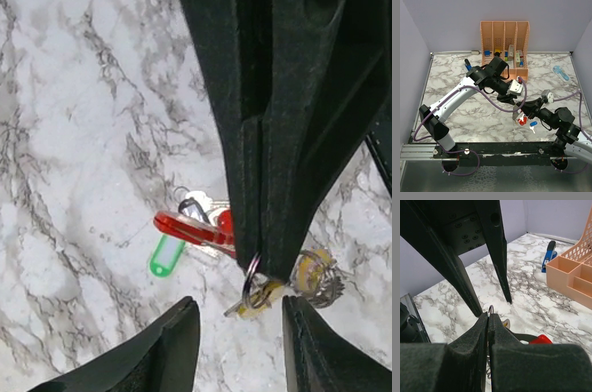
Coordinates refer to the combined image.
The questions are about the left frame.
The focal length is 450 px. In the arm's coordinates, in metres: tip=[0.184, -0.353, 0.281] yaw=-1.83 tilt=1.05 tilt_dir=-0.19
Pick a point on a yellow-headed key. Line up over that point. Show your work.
Yellow-headed key: at (261, 299)
Where the gripper would land: (283, 321)
Error right in the image ~ 0.007 m, ignoring height (the point only appears left of the landing spot because of the viewpoint)
Error up in the image ~ 0.003 m
Image right, in the arm's axes = (cos(yaw), sin(yaw)) = (cos(-1.83), sin(-1.83)) = (-0.256, -0.967)
Image up, in the arm's axes = (-sin(yaw), cos(yaw)) = (0.967, -0.256)
Move = error right * image right + error up * image up = 0.007 * (-0.256, -0.967) + 0.003 * (0.967, -0.256) = (0.001, -0.008) m
Goal = tip + move = (0.184, -0.353) + (0.001, -0.008) = (0.185, -0.361) m
Length of the move = sqrt(0.001**2 + (-0.008)**2) = 0.008 m
Lined up before the move (within 0.02 m)? 0.008 < 0.02, so yes
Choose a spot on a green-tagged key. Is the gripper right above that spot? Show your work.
Green-tagged key: at (163, 256)
Where the gripper would land: (283, 321)
Error right in the image ~ -0.110 m
Error up in the image ~ 0.061 m
Image right, in the arm's axes = (cos(yaw), sin(yaw)) = (cos(-1.83), sin(-1.83)) = (-0.256, -0.967)
Image up, in the arm's axes = (-sin(yaw), cos(yaw)) = (0.967, -0.256)
Move = error right * image right + error up * image up = -0.110 * (-0.256, -0.967) + 0.061 * (0.967, -0.256) = (0.087, 0.091) m
Goal = tip + move = (0.184, -0.353) + (0.087, 0.091) = (0.271, -0.262) m
Length of the move = sqrt(0.087**2 + 0.091**2) = 0.126 m
Lined up (within 0.02 m)? 0.126 >= 0.02, so no
